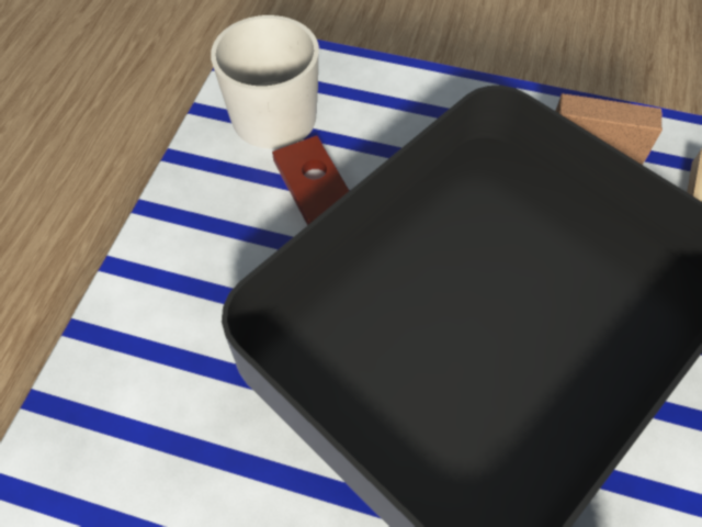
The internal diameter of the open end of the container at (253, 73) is 7.2 cm.
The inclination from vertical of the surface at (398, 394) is 90 degrees.
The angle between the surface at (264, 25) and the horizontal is 87 degrees.
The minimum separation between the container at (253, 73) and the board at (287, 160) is 0.8 cm.
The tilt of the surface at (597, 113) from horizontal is 1 degree.
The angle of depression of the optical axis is 59 degrees.
